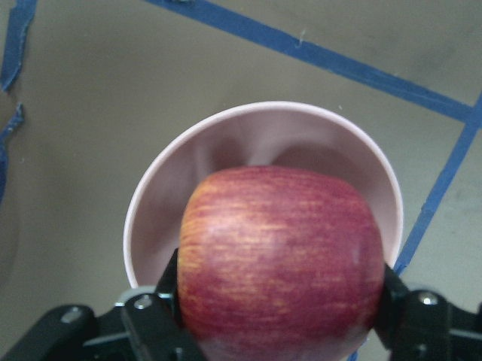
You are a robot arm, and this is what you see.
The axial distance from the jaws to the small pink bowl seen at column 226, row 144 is 1.5cm.
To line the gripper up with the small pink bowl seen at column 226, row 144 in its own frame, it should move 2.1cm to the left and 5.3cm up.
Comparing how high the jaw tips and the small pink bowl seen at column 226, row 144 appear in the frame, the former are lower.
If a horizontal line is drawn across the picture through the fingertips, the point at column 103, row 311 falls below it.
